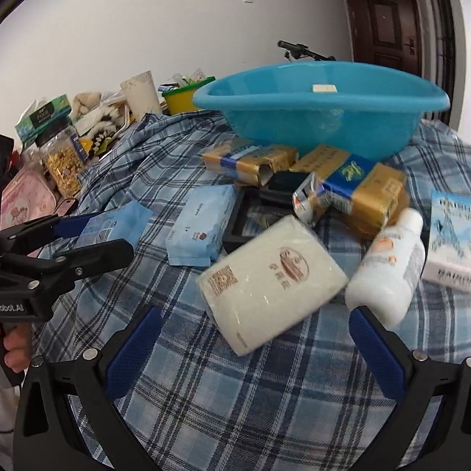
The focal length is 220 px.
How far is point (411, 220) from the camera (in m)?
0.129
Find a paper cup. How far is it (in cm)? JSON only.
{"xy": [141, 94], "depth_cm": 39.4}
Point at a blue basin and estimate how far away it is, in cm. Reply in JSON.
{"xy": [327, 109], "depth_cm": 13.1}
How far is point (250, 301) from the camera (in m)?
0.115
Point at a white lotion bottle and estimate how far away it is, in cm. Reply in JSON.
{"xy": [389, 268], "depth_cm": 10.2}
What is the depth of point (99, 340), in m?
0.144
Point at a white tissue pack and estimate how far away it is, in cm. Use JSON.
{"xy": [273, 275], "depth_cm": 12.1}
